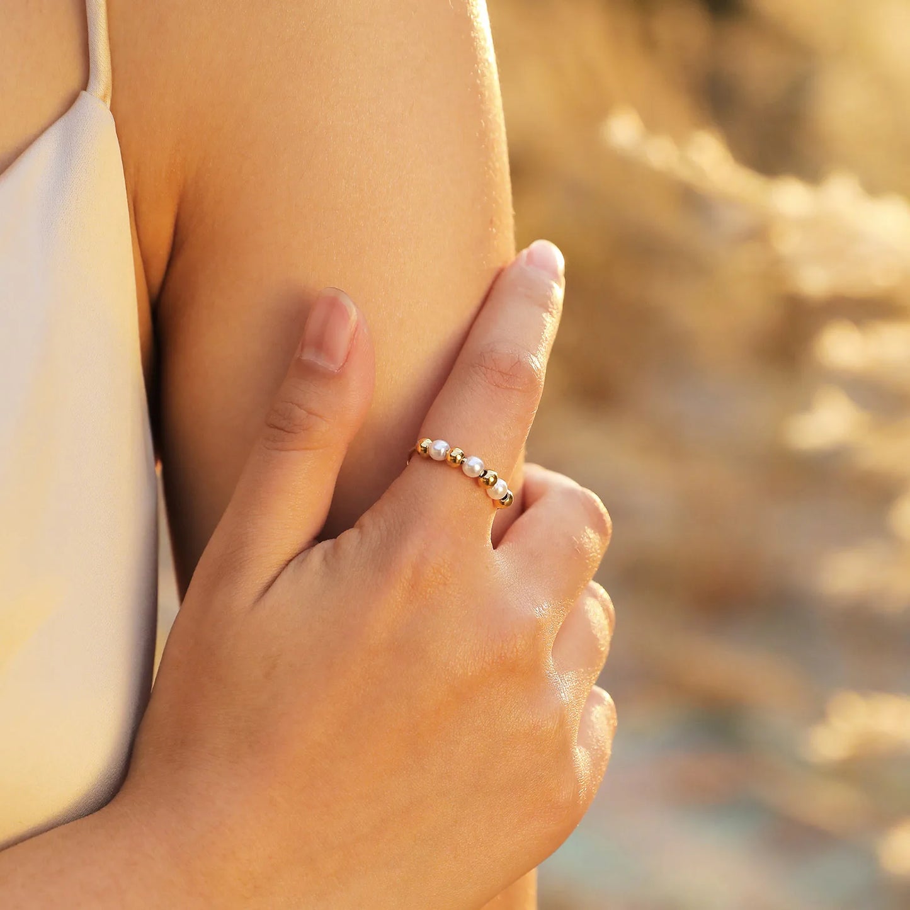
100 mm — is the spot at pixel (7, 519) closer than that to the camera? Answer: No
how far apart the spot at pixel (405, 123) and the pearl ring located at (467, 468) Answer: 67 mm
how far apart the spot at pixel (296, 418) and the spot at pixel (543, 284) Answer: 62 mm
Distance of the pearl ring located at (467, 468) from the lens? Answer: 268 mm
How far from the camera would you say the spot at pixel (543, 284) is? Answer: 291 mm
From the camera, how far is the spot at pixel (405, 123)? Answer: 270 mm
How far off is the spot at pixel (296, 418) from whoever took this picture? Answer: 263 mm
